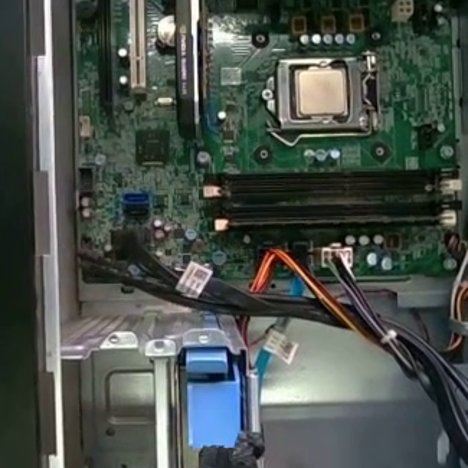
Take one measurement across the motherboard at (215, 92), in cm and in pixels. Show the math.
Physical span ≈ 24.4 cm
Edge pixels: (77, 95), (454, 88)
Apparent span = sqrt((454 - 77)^2 + (95 - 88)^2) = 377 px
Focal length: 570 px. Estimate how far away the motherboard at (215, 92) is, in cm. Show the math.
Distance from the camera = focal length * physical span / apparent span = 570 * 24.4 / 377 = 36.9 cm
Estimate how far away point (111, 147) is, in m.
0.37
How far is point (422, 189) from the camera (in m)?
0.36
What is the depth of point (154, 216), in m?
0.36
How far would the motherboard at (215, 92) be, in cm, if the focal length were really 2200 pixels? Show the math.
Distance from the camera = focal length * physical span / apparent span = 2200 * 24.4 / 377 = 142.4 cm
